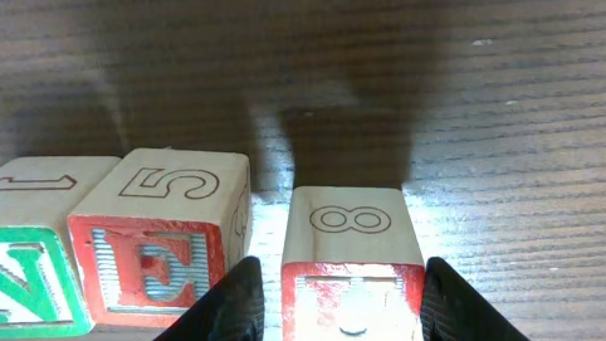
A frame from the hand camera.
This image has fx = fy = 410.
Question: Seen from the camera, which direction should I sweep my arm to get from the block near (x=6, y=292) over to the cube near (x=353, y=269): right or left?
(A) left (B) right
Answer: (B) right

Question: If you push the block near (x=6, y=292) toward the centre of the photo, on which side of it are you, left or right?
(A) left (B) right
Answer: (A) left

